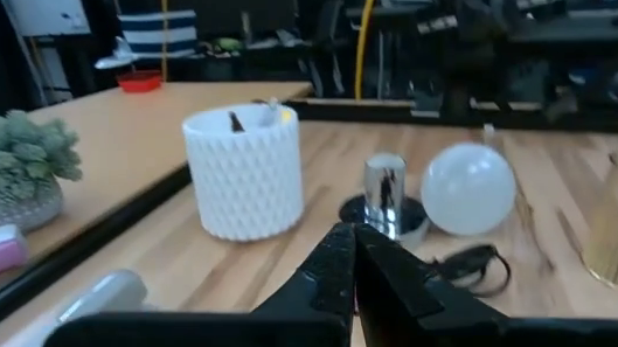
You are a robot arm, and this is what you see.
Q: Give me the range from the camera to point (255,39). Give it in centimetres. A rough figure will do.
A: About 243 cm
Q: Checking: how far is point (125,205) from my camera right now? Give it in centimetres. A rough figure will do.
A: About 51 cm
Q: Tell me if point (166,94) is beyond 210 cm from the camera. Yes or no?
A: No
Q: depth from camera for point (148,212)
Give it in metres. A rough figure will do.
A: About 0.48 m
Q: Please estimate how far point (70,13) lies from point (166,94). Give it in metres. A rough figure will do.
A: About 3.10 m
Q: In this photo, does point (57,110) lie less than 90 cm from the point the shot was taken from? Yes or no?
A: No
